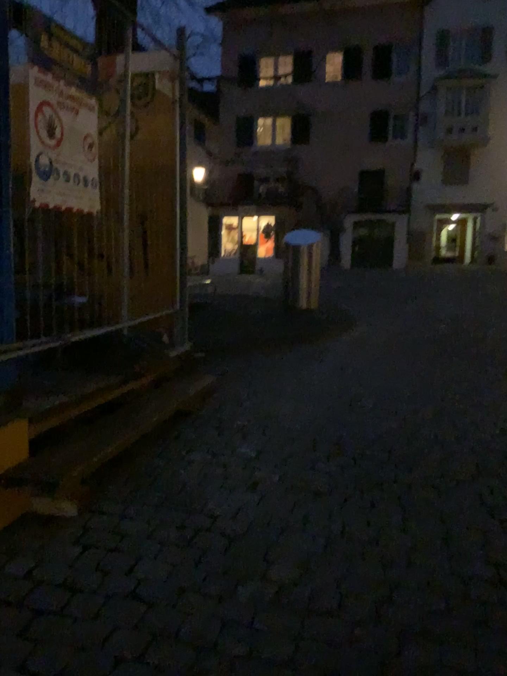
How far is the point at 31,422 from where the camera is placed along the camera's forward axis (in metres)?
2.61

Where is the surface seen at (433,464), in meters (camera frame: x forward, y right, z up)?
(3.20, 1.03, -0.76)

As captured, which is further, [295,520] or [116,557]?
[295,520]

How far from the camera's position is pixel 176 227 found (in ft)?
14.3

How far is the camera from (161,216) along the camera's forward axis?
4.11 meters

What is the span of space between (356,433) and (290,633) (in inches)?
74.6

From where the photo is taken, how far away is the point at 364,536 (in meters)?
2.44

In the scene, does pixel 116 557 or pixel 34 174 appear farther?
pixel 34 174

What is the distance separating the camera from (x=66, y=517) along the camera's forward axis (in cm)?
245

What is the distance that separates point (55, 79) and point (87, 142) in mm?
352

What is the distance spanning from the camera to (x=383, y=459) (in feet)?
10.7

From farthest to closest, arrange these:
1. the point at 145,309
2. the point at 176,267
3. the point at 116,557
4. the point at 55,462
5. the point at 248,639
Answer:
the point at 176,267 → the point at 145,309 → the point at 55,462 → the point at 116,557 → the point at 248,639

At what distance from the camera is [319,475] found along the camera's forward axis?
3014mm

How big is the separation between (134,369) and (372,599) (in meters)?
1.95

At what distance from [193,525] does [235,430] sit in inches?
45.9

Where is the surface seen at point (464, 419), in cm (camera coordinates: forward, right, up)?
(396, 149, -63)

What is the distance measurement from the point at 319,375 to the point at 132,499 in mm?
2525

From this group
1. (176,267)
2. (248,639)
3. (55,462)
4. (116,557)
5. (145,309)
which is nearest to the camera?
(248,639)

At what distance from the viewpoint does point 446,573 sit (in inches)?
87.0

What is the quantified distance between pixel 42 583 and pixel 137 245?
2195mm

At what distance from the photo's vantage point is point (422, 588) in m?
2.10

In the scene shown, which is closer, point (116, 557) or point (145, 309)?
point (116, 557)

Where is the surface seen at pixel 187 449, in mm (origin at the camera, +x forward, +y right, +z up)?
(3266, -376, -686)
